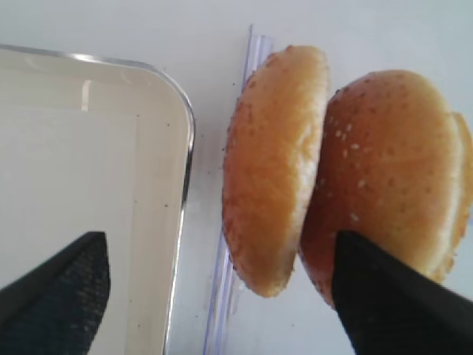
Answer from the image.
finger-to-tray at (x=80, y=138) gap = 0.117 meters
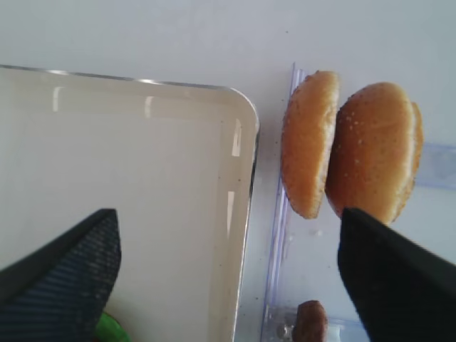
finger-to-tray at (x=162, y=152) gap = 0.180 meters
